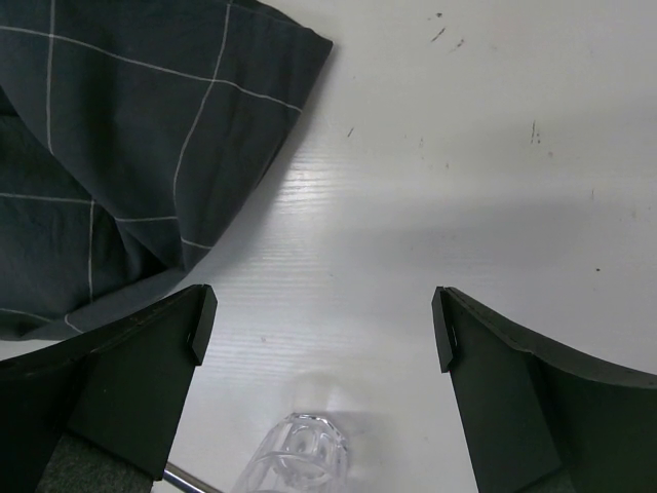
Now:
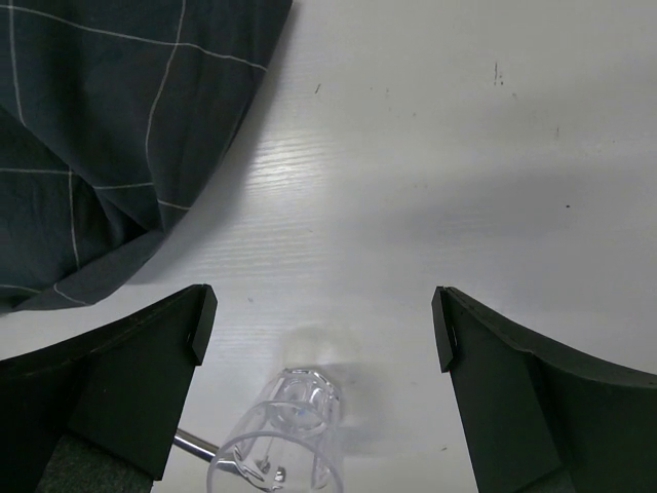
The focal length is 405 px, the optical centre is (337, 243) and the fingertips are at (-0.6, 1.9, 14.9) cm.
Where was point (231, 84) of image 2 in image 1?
[265, 124]
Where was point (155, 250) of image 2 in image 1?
[173, 287]
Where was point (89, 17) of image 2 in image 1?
[128, 48]
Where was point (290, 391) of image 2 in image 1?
[297, 439]
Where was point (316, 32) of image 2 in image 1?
[354, 77]
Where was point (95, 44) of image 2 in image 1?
[131, 75]
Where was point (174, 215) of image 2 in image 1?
[195, 254]
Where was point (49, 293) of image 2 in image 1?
[59, 324]
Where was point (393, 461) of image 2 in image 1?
out of view
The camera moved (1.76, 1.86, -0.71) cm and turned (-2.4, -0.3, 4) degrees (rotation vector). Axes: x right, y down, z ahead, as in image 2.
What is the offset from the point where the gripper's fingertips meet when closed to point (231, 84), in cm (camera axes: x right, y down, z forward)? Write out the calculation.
Same point in image 1: (265, 124)
Lens distortion: small
Corrected for the turn = (265, 124) rotated by (2.4, 0.3, -4) degrees = (257, 111)
Disparity in y = 111 - 84 = 27 px
Pixels from centre = 111 - 243 = -132 px
Depth = (focal length × move down - pixels from centre × move ahead) / disparity = (405 × 1.86 - (-132) × (-0.71)) / 27 = (753.3 - 93.72) / 27 = 659.58 / 27 = 24.4 cm
Right of the camera ≈ -6.5 cm
Down from the camera ≈ -9.7 cm
Offset = (right, down, depth) - fingertips = (-6.5, -9.7, 24.4) - (-0.6, 1.9, 14.9) = (-5.9, -11.6, 9.5) cm
Between the fingers? no
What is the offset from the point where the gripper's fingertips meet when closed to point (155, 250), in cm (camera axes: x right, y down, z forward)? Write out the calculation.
Same point in image 1: (173, 287)
Lens distortion: small
Corrected for the turn = (173, 287) rotated by (2.4, 0.3, -4) degrees = (179, 281)
Disparity in y = 281 - 250 = 31 px
Pixels from centre = 281 - 243 = 38 px
Depth = (focal length × move down - pixels from centre × move ahead) / disparity = (405 × 1.86 - 38 × (-0.71)) / 31 = (753.3 - (-26.98)) / 31 = 780.28 / 31 = 25.2 cm
Right of the camera = (x - centre x) × depth / focal length = (155 - 337) × 25.2 / 405 = -11.3 cm
Down from the camera = (y - centre y) × depth / focal length = (250 - 243) × 25.2 / 405 = 0.4 cm
Offset = (right, down, depth) - fingertips = (-11.3, 0.4, 25.2) - (-0.6, 1.9, 14.9) = (-10.7, -1.5, 10.3) cm
Between the fingers? no
